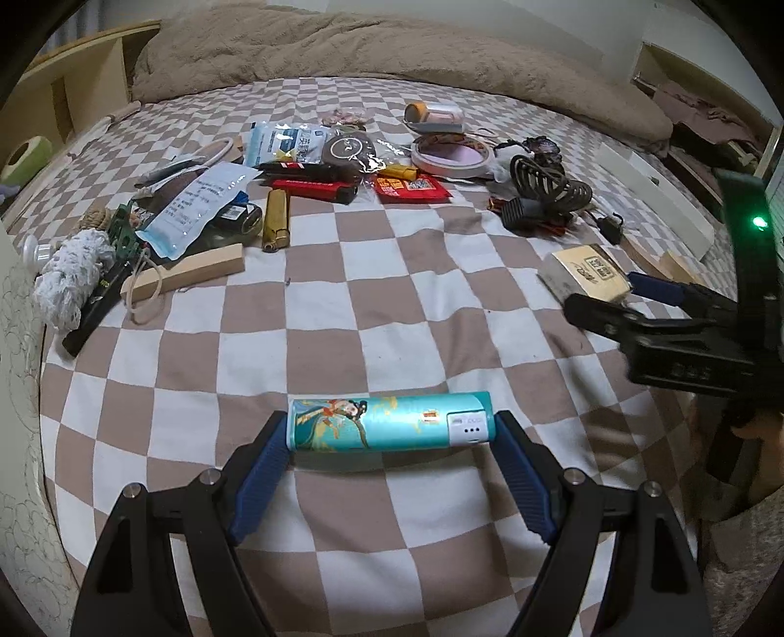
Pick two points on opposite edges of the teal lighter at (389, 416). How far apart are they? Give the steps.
Physical size ~ 2.1 cm
Opposite edges: (389, 396), (391, 450)
Size in pixels = sqrt((391 - 389)**2 + (450 - 396)**2) = 54 px
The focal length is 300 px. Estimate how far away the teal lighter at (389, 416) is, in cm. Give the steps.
Distance from the camera = focal length * physical size / size in pixels = 300 * 2.1 / 54 = 11.7 cm
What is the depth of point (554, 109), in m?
0.64
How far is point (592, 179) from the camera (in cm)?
38.0
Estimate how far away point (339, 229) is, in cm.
21.2
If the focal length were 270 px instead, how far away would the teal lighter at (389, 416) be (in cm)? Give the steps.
Distance from the camera = focal length * physical size / size in pixels = 270 * 2.1 / 54 = 10.5 cm
